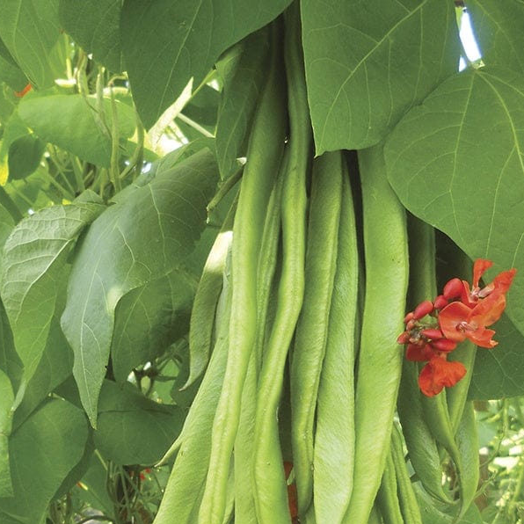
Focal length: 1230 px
the red flower cluster at (454, 325) camera distance: 51.1 cm
the green bean pod at (283, 335) camera distance: 51.3 cm
the surface at (519, 127) camera distance: 53.3 cm
the surface at (52, 455) camera distance: 75.5 cm
the surface at (514, 76) camera distance: 54.6 cm
